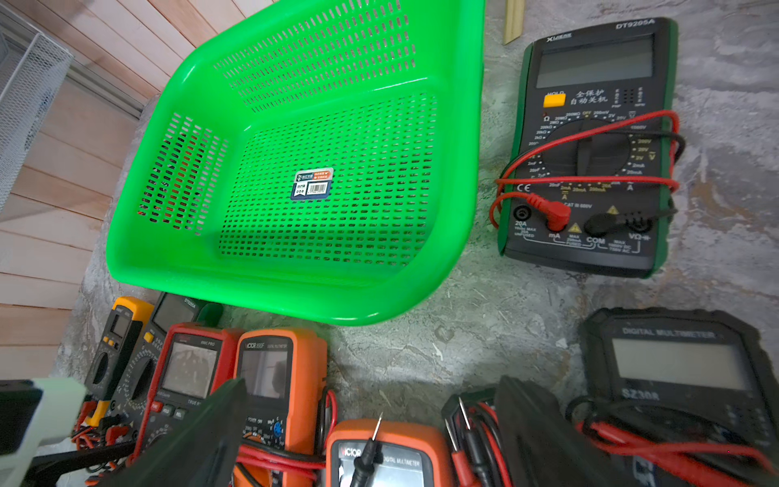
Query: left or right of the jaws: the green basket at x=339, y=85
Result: left
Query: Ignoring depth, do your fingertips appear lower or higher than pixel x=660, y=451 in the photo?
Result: higher
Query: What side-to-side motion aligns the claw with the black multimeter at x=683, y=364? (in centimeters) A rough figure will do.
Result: right 15
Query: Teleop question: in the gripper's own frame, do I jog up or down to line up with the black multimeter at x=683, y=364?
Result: down
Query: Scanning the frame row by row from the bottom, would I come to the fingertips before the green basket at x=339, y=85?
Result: yes
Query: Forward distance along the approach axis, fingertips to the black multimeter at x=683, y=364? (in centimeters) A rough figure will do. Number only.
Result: 3
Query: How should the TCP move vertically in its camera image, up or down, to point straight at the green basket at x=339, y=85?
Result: up
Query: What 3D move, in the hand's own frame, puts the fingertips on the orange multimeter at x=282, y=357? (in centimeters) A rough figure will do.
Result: left 7, then down 8, then forward 9
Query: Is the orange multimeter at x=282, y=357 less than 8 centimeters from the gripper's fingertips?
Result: no
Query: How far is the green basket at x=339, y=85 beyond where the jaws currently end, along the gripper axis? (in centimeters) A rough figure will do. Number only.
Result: 29
